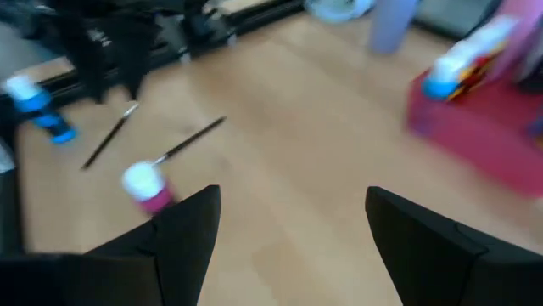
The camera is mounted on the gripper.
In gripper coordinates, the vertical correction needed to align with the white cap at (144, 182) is 5.1 cm down.
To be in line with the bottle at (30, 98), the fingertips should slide 32.4 cm to the left.
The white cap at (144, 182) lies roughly 17.0 cm from the fingertips.
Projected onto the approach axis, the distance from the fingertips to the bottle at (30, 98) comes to 26.2 cm.
